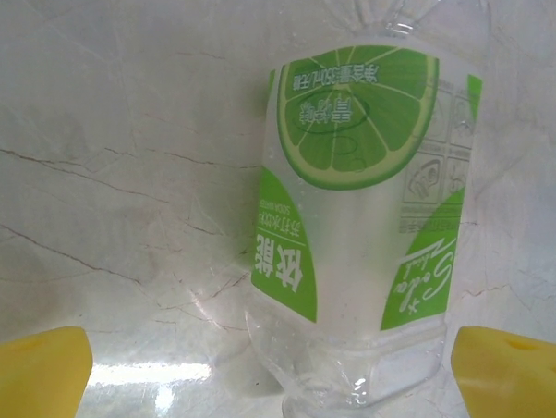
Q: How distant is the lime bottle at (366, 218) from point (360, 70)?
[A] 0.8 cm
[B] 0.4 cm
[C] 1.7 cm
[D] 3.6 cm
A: [D] 3.6 cm
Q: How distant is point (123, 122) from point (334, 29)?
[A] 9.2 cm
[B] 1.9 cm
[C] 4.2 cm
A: [A] 9.2 cm
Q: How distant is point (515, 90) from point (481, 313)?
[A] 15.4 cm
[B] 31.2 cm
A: [A] 15.4 cm
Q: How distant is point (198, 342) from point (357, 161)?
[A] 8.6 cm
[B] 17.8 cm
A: [A] 8.6 cm
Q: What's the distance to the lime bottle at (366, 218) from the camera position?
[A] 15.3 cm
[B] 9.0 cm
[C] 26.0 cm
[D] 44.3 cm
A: [B] 9.0 cm
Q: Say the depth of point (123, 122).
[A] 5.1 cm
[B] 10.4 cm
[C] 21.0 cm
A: [B] 10.4 cm
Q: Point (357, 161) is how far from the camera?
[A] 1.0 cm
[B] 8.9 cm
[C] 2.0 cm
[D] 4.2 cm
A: [B] 8.9 cm
